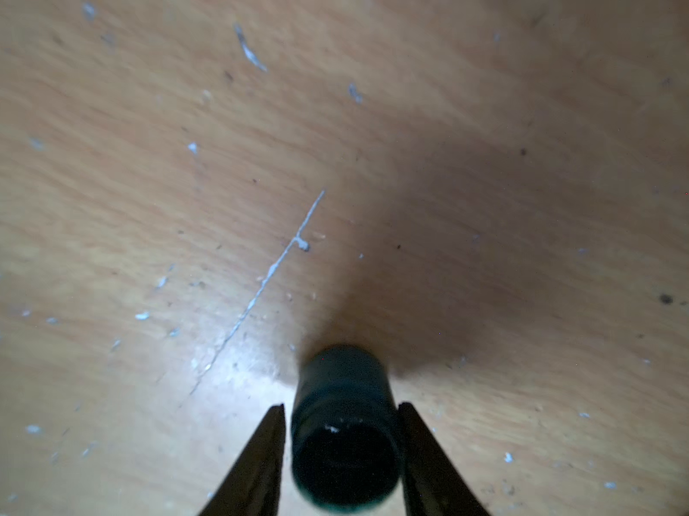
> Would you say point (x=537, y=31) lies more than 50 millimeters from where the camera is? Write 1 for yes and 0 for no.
1
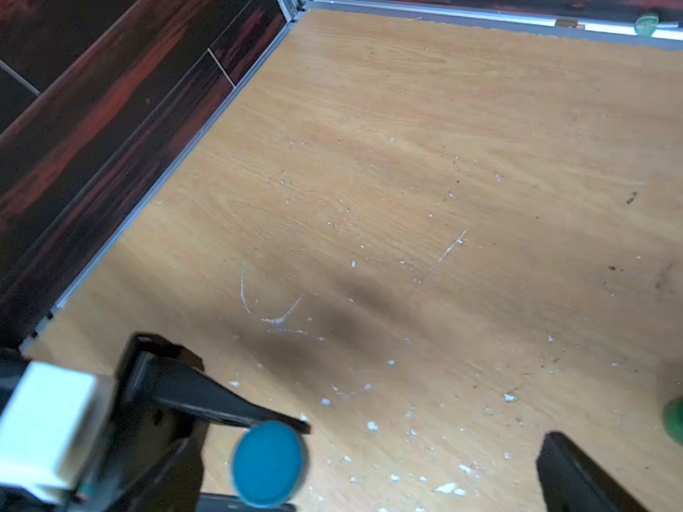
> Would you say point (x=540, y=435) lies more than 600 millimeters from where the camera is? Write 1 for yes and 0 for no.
0
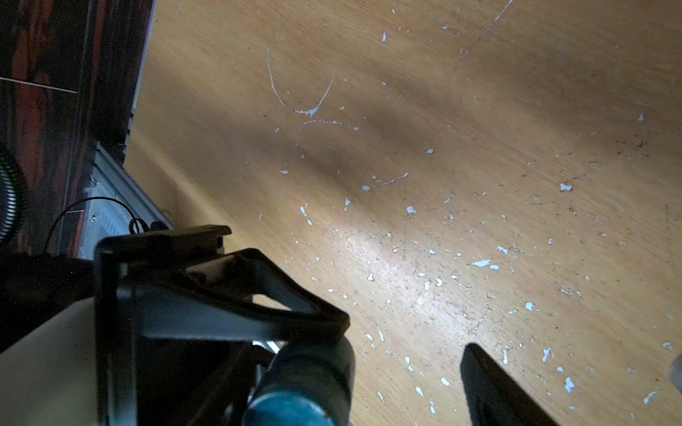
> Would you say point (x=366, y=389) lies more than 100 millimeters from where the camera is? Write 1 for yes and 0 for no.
1
